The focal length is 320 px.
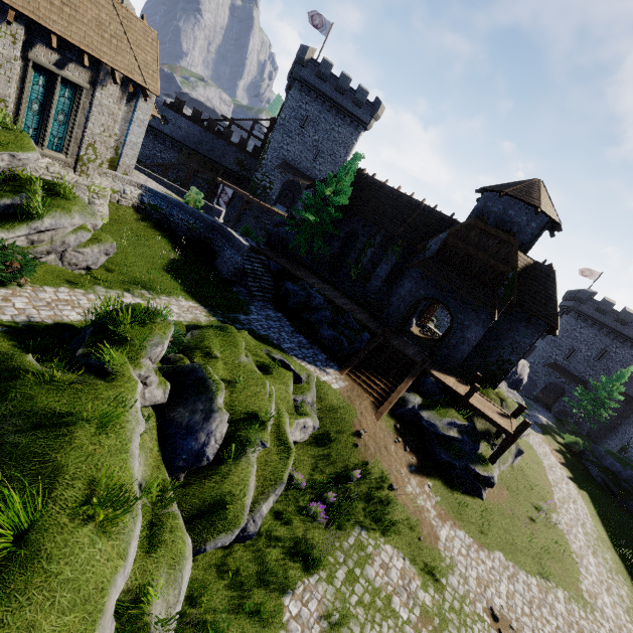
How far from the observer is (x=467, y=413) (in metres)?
19.0

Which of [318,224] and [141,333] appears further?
[318,224]

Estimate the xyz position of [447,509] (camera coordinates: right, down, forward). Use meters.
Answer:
(6.35, 9.37, 15.59)

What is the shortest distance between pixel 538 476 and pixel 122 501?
1144 inches

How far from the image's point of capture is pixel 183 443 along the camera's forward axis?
8.94 m

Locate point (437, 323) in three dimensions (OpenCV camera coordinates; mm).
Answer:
(21933, 1212, 58467)

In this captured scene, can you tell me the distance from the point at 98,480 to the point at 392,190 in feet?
89.2

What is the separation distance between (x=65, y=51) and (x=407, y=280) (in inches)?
842

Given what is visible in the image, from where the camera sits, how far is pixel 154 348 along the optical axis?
9212mm

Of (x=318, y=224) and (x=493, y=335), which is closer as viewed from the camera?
(x=493, y=335)

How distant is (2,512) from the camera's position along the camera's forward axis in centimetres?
472

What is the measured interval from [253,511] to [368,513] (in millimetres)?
5608

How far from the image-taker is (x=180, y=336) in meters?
12.1

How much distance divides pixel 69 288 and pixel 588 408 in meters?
51.5

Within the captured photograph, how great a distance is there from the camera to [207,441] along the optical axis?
899 cm

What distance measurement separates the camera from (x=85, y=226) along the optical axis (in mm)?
12927

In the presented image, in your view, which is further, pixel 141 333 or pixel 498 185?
pixel 498 185

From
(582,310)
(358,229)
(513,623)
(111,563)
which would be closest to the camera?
(111,563)

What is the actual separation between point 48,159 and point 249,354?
46.9 ft

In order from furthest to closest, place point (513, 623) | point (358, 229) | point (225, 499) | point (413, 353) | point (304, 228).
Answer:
point (358, 229)
point (304, 228)
point (413, 353)
point (513, 623)
point (225, 499)

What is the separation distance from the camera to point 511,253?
63.4 ft

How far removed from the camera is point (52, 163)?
53.8 feet

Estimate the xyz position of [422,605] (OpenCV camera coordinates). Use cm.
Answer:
(351, 960, 1067)
